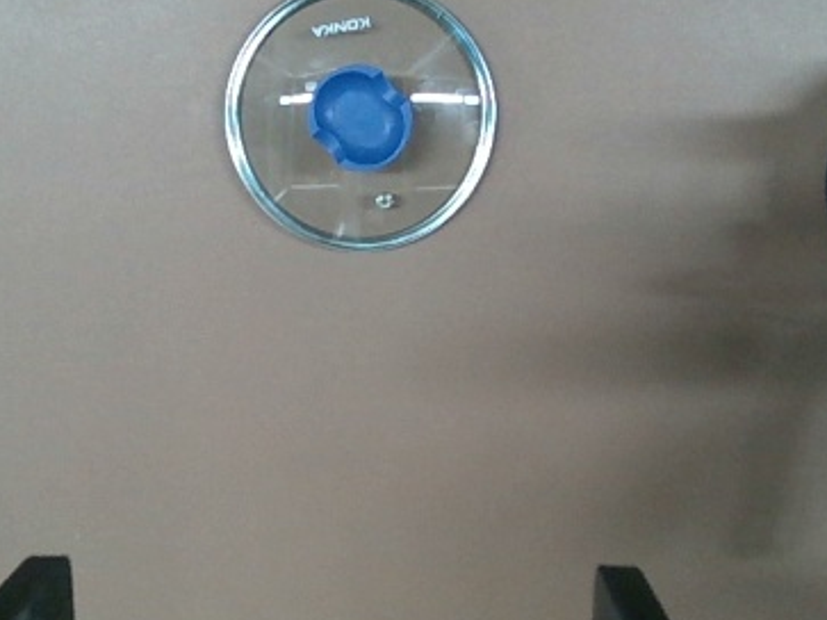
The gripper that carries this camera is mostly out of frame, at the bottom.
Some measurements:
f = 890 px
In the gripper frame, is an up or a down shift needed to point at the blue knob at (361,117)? up
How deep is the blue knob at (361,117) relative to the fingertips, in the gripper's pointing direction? about 37 centimetres
